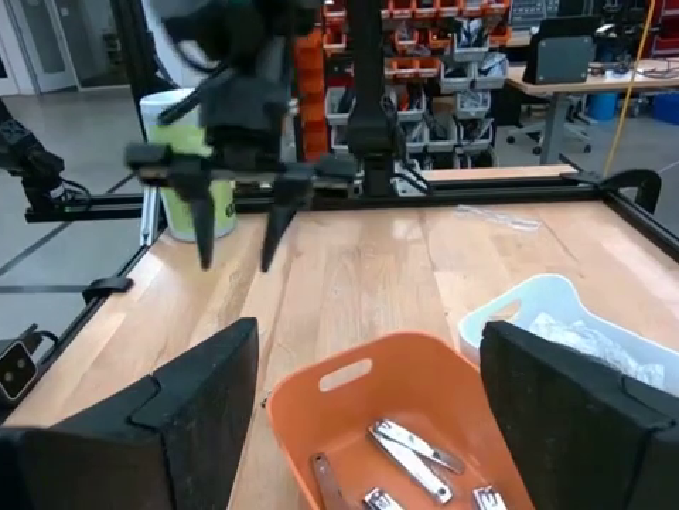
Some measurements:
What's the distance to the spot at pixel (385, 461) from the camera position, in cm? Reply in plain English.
The spot at pixel (385, 461) sits about 34.4 cm away.
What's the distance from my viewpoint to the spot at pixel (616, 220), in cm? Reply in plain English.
Roughly 69.1 cm from the viewpoint.
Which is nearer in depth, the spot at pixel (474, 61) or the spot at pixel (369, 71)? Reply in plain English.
the spot at pixel (369, 71)
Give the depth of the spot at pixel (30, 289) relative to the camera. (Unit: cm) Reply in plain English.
Roughly 211.7 cm from the viewpoint.
